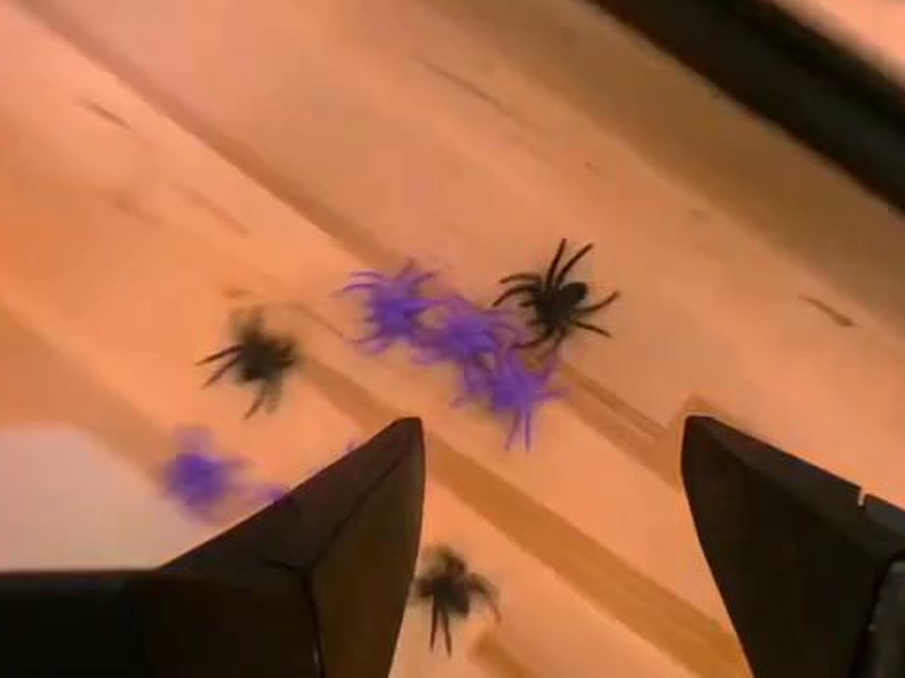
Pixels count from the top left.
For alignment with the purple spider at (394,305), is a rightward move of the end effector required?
Nope

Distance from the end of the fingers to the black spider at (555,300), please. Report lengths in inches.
I'd put it at 3.0 inches.

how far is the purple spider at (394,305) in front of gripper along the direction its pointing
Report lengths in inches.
Looks like 3.2 inches.

